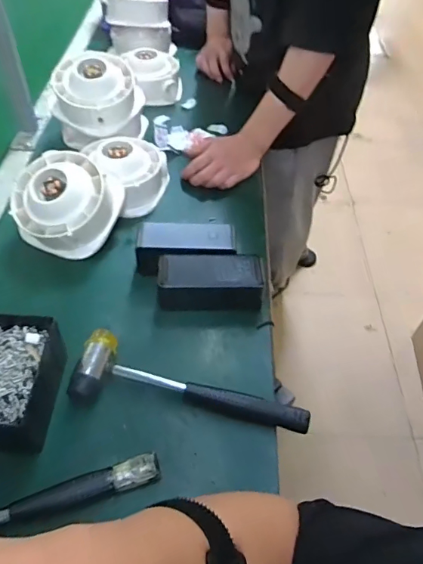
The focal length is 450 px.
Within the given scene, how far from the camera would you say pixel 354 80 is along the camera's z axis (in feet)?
2.81

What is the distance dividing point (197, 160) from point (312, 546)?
0.56 meters

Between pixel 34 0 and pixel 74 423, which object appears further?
pixel 34 0

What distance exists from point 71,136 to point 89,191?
256 mm

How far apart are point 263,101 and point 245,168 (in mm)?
106

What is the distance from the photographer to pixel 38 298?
1.873 ft

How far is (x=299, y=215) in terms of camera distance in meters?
1.07

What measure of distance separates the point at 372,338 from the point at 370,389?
181 mm

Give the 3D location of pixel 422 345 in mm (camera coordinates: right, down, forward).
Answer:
(615, 186, 1301)

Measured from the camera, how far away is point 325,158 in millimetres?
988

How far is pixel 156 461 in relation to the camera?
436 mm

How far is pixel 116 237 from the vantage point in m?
0.65

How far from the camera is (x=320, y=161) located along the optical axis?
38.36 inches

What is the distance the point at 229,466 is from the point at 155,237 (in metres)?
0.29

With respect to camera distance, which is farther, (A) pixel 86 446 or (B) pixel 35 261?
(B) pixel 35 261

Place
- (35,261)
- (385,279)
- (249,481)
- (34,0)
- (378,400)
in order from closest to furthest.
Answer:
1. (249,481)
2. (35,261)
3. (378,400)
4. (385,279)
5. (34,0)

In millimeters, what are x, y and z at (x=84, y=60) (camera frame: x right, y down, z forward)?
(-204, -358, 721)

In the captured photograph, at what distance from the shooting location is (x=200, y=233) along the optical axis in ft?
1.89

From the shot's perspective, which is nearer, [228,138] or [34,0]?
[228,138]

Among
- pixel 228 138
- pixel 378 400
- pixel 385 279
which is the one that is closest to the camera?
pixel 228 138

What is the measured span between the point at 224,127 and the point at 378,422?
0.96 meters

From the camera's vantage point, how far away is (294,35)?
73.2 centimetres

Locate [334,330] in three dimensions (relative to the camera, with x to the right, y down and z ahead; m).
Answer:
(0.423, 0.165, 1.538)
